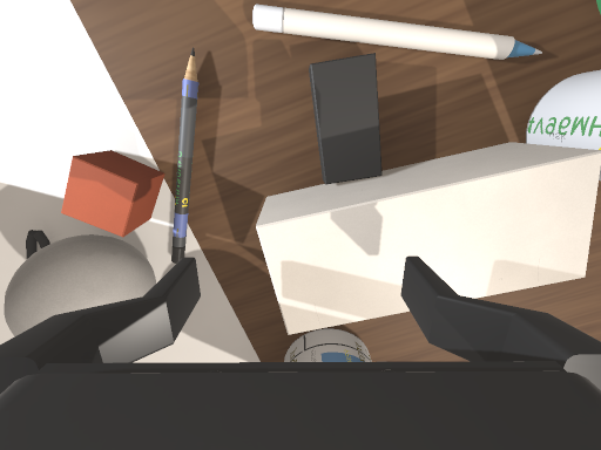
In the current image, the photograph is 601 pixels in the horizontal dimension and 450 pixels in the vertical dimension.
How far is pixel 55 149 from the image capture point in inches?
6.46

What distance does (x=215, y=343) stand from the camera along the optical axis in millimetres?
214

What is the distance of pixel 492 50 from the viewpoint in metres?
0.143

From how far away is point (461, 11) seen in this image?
14.5 cm

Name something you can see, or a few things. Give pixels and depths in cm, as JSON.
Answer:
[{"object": "pen", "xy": [184, 158], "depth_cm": 15.9}, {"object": "box", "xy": [436, 218], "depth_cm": 12.5}, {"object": "block", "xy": [346, 117], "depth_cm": 14.5}, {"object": "ball", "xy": [75, 279], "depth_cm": 13.2}]

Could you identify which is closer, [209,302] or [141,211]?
[141,211]

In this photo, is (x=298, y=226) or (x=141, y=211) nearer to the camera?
(x=298, y=226)

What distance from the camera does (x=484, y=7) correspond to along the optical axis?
144 mm

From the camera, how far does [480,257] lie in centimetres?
13.2

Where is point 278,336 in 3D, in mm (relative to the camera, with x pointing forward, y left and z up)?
(213, 16, -84)

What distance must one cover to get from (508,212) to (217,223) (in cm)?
15.5

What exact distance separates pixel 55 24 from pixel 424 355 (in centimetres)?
31.1

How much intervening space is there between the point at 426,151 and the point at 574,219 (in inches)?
2.97

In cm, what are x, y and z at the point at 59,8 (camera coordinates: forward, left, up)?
(14.1, 12.0, 10.8)

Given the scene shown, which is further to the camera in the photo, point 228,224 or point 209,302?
point 209,302

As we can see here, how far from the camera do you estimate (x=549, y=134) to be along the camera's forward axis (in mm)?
146

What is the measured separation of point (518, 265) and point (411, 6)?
0.138m

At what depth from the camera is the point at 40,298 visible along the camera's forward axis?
126mm
